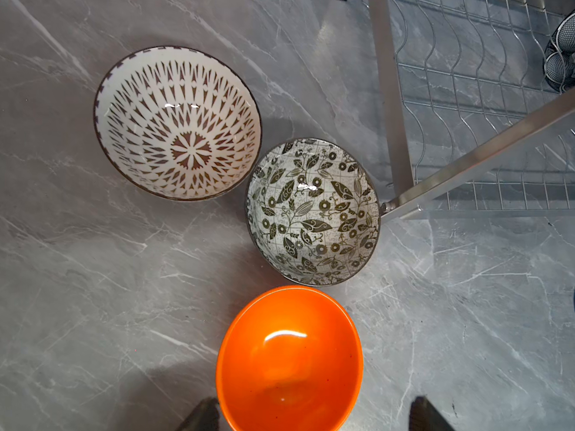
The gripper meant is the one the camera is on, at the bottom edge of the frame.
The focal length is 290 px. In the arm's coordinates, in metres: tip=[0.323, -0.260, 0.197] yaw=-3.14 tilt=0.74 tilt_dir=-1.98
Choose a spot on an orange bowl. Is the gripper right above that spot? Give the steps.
Orange bowl: at (289, 369)
Where the gripper would land: (251, 352)
Error right in the image ≈ 0.035 m
Error up in the image ≈ -0.016 m
Image right, in the arm's axes = (cos(yaw), sin(yaw)) = (cos(-3.14), sin(-3.14)) = (-1.000, -0.002)
Image up, in the arm's axes = (-sin(yaw), cos(yaw)) = (0.002, -1.000)
Move = error right × image right + error up × image up = 0.035 × (-1.000, -0.002) + (-0.016) × (0.002, -1.000) = (-0.035, 0.016) m
Goal = tip + move = (0.323, -0.260) + (-0.035, 0.016) = (0.288, -0.244) m
Distance to move = √((-0.035)² + 0.016²) = 0.038 m
Lined up (within 0.02 m)? 0.038 ≥ 0.02, so no
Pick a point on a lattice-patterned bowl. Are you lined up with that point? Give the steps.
Lattice-patterned bowl: at (175, 110)
Where the gripper would land: (251, 352)
Error right in the image ≈ -0.072 m
Error up in the image ≈ 0.189 m
Image right, in the arm's axes = (cos(yaw), sin(yaw)) = (cos(-3.14), sin(-3.14)) = (-1.000, -0.002)
Image up, in the arm's axes = (-sin(yaw), cos(yaw)) = (0.002, -1.000)
Move = error right × image right + error up × image up = -0.072 × (-1.000, -0.002) + 0.189 × (0.002, -1.000) = (0.072, -0.189) m
Goal = tip + move = (0.323, -0.260) + (0.072, -0.189) = (0.395, -0.449) m
Distance to move = √(0.072² + (-0.189)²) = 0.202 m
Lined up (within 0.02 m)? 0.202 ≥ 0.02, so no
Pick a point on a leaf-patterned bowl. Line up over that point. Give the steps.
Leaf-patterned bowl: at (312, 197)
Where the gripper would land: (251, 352)
Error right in the image ≈ 0.054 m
Error up in the image ≈ 0.133 m
Image right, in the arm's axes = (cos(yaw), sin(yaw)) = (cos(-3.14), sin(-3.14)) = (-1.000, -0.002)
Image up, in the arm's axes = (-sin(yaw), cos(yaw)) = (0.002, -1.000)
Move = error right × image right + error up × image up = 0.054 × (-1.000, -0.002) + 0.133 × (0.002, -1.000) = (-0.054, -0.133) m
Goal = tip + move = (0.323, -0.260) + (-0.054, -0.133) = (0.269, -0.393) m
Distance to move = √((-0.054)² + (-0.133)²) = 0.144 m
Already lined up (within 0.02 m)? 0.144 ≥ 0.02, so no
